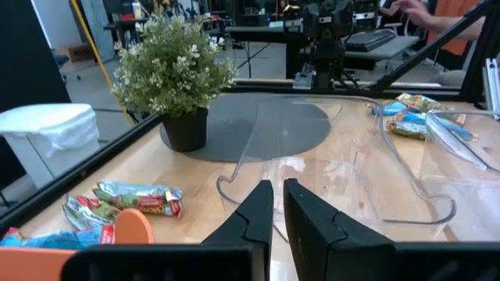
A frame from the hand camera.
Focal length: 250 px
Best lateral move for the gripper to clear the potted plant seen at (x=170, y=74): right.
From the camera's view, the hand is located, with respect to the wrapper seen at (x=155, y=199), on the right.
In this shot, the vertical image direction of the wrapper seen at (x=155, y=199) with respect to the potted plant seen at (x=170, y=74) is down.
